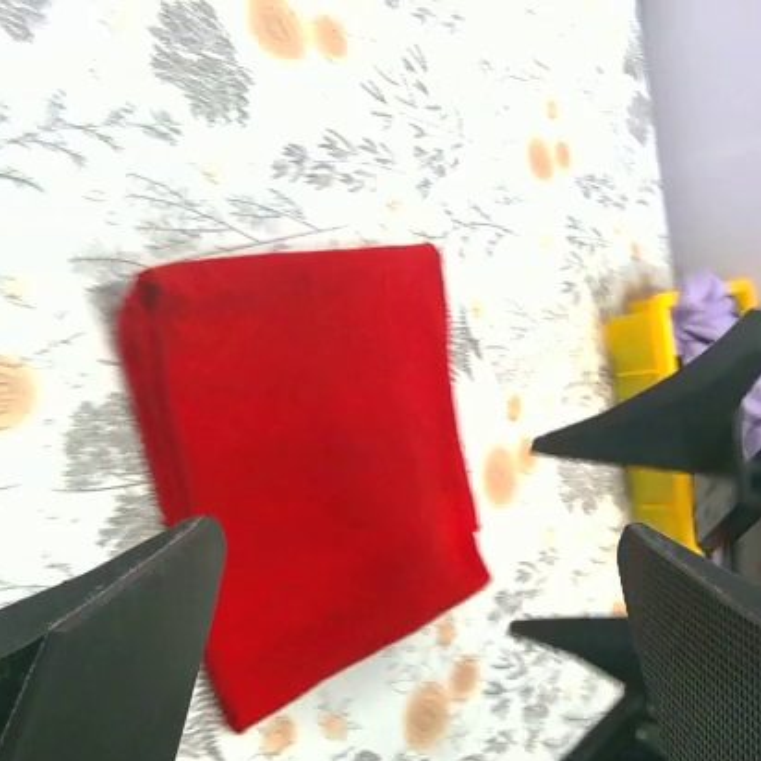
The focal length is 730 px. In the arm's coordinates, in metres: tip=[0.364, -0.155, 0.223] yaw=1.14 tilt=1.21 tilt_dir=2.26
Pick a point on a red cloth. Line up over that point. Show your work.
Red cloth: pixel (290, 370)
Spot straight below the gripper: (24, 537)
Offset right in the picture ~ 0.122 m
Offset up in the picture ~ 0.088 m
Picture right, in the arm's axes = (cos(yaw), sin(yaw)) = (cos(1.14), sin(1.14)) = (0.418, 0.909)
Picture up, in the arm's axes = (-sin(yaw), cos(yaw)) = (-0.909, 0.418)
Move = offset right * picture right + offset up * picture up = 0.122 * (0.418, 0.909) + 0.088 * (-0.909, 0.418) = (-0.029, 0.148) m
New position = tip + move = (0.364, -0.155) + (-0.029, 0.148) = (0.335, -0.007) m
Distance to move = sqrt((-0.029)**2 + 0.148**2) = 0.151 m
Lined up before moving (within 0.02 m)? 0.151 >= 0.02, so no
